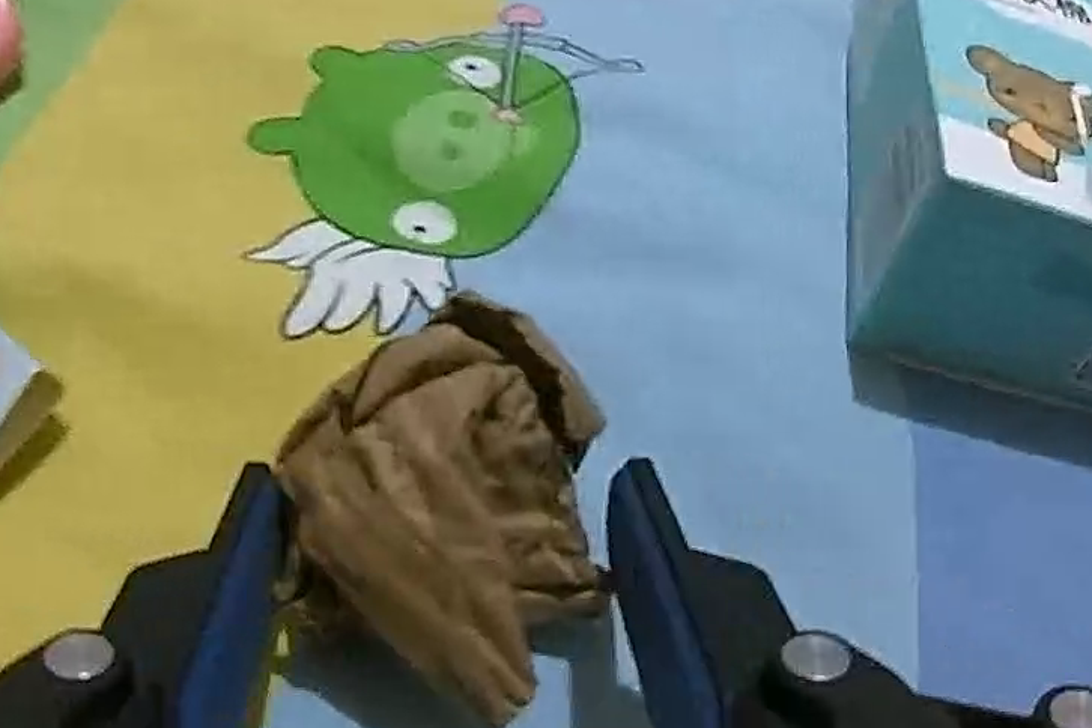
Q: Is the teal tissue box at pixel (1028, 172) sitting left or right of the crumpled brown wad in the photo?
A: right
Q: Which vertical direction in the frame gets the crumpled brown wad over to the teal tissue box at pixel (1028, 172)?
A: up
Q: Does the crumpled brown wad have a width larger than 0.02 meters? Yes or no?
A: yes
